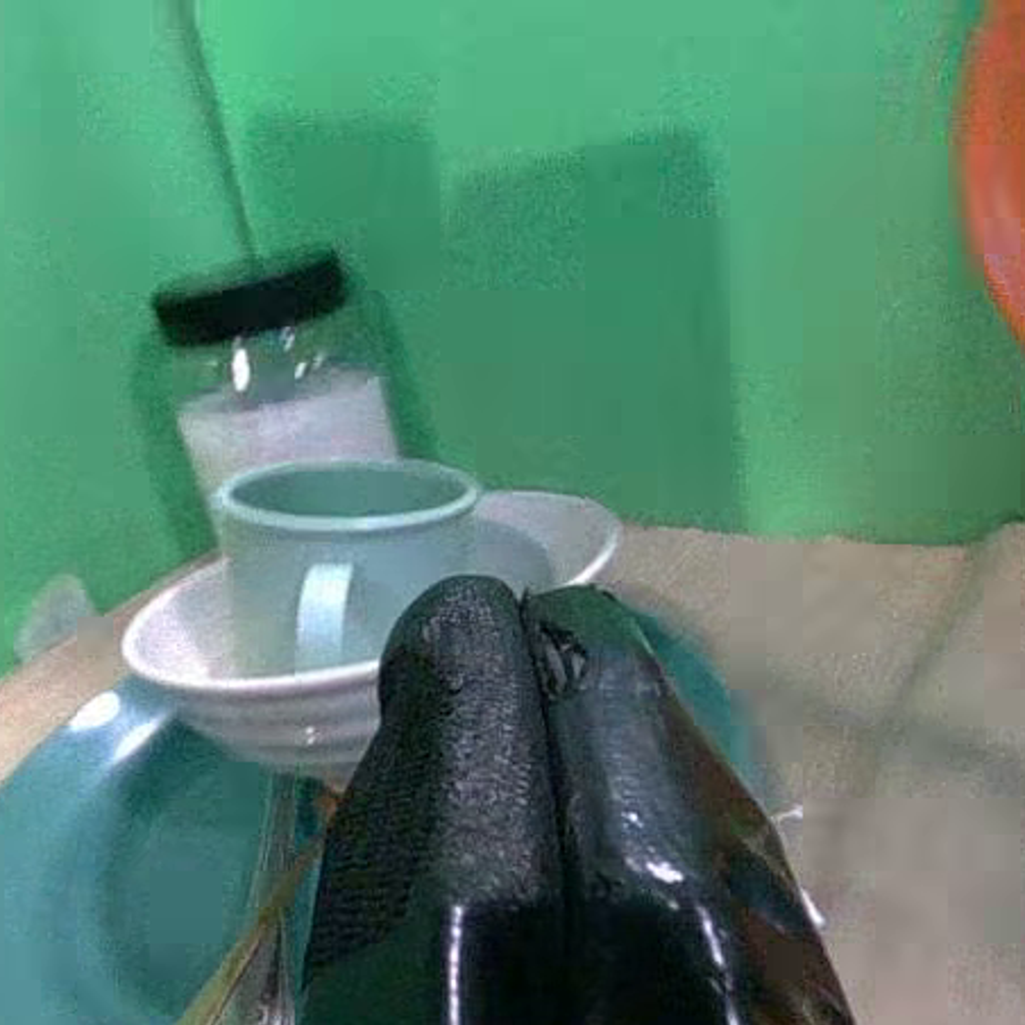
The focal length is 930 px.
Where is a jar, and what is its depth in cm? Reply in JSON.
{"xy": [275, 379], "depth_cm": 40.9}
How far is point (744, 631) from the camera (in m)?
0.340
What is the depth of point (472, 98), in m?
0.386
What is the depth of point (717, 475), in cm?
40.0
